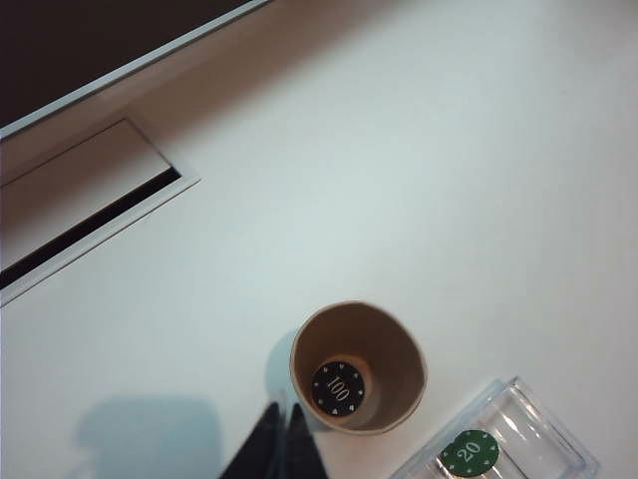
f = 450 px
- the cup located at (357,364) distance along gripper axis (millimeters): 181
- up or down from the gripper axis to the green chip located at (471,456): down
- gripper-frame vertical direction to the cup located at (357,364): down
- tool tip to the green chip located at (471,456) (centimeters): 25.1
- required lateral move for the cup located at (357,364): right
